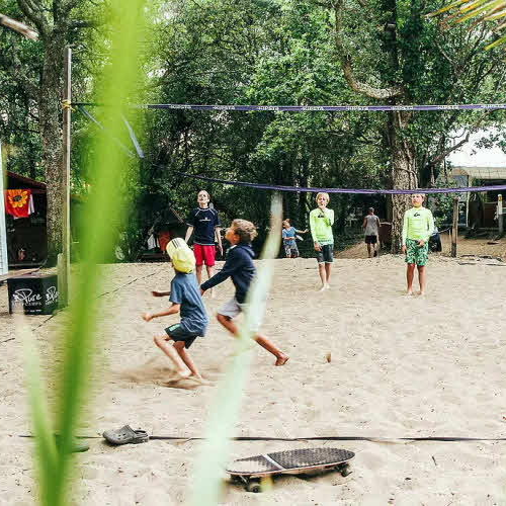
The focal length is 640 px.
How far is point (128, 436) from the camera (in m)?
4.215
